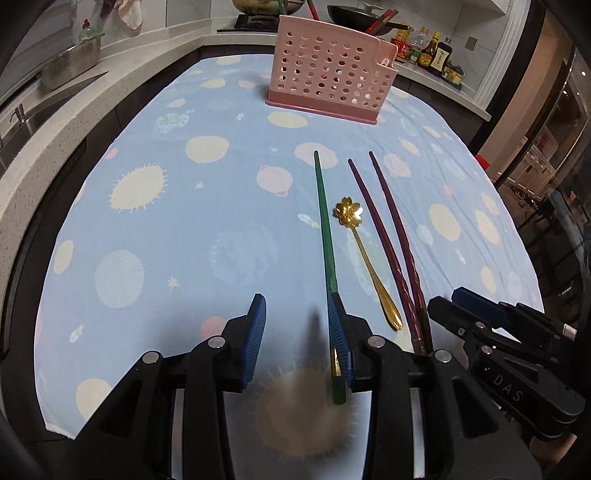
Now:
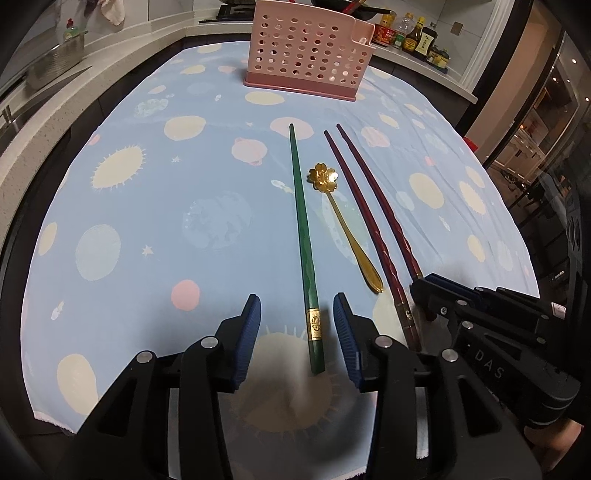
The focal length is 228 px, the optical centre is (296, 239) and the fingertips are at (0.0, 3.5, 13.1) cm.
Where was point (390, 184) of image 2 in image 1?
[411, 218]
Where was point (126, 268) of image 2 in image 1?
[150, 300]
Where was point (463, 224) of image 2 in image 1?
[477, 255]
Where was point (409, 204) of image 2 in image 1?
[428, 238]
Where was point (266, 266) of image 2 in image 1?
[293, 304]
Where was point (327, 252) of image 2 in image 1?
[352, 291]
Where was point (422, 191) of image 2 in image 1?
[440, 223]
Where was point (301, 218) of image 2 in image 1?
[327, 254]
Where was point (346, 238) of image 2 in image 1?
[369, 276]
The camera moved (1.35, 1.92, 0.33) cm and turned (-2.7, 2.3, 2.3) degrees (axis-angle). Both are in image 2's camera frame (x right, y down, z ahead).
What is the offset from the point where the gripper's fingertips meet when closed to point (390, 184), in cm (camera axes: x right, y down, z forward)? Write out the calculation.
Match in image 1: (411, 218)
Lens distortion: too large to triangulate
Depth by eye ≈ 21.5 cm
Right of the camera ≈ 9.7 cm
Down from the camera ≈ -5.6 cm
From the fingertips = (right, down, depth) - fingertips = (9.7, -5.6, 21.5) - (0.0, 3.5, 13.1) = (9.7, -9.1, 8.4) cm
Between the fingers? no
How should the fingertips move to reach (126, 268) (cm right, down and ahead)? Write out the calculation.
Match in image 1: (150, 300)
Lens distortion: too large to triangulate
Depth by eye ≈ 12.3 cm
Right of the camera ≈ -11.6 cm
Down from the camera ≈ 2.0 cm
From the fingertips = (right, down, depth) - fingertips = (-11.6, 2.0, 12.3) - (0.0, 3.5, 13.1) = (-11.6, -1.5, -0.8) cm
Between the fingers? no
